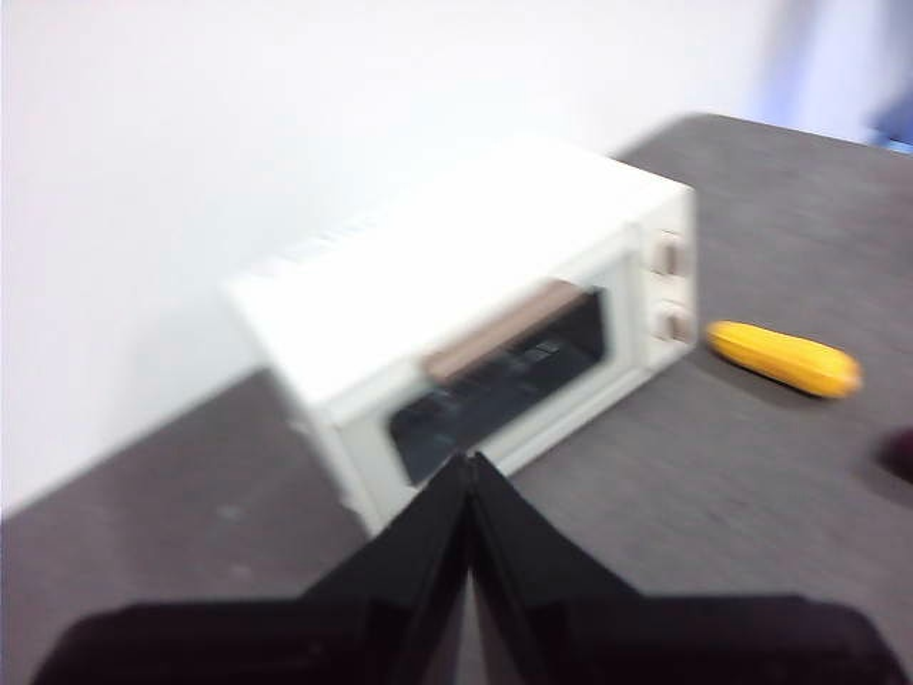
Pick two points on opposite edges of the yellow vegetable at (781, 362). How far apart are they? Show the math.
Physical span ≈ 4.1 cm
Endpoints: (776, 378), (791, 336)
Apparent span = √((791 − 776)² + (378 − 336)²) = 45 px
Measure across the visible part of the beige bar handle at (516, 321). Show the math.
Physical span ≈ 13.1 cm
Endpoints: (429, 375), (575, 285)
Apparent span = √((575 − 429)² + (375 − 285)²) = 172 px
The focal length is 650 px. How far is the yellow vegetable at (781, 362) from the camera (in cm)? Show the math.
Depth = focal length × physical span ÷ apparent span = 650 × 4.1 ÷ 45 = 59.2 cm
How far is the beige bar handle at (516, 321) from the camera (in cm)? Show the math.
Depth = focal length × physical span ÷ apparent span = 650 × 13.1 ÷ 172 = 49.5 cm
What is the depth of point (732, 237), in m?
0.815
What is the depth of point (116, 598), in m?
0.599
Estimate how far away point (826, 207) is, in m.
0.819
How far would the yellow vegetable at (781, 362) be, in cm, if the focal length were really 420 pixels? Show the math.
Depth = focal length × physical span ÷ apparent span = 420 × 4.1 ÷ 45 = 38.3 cm
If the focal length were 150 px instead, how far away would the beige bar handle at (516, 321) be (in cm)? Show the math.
Depth = focal length × physical span ÷ apparent span = 150 × 13.1 ÷ 172 = 11.4 cm
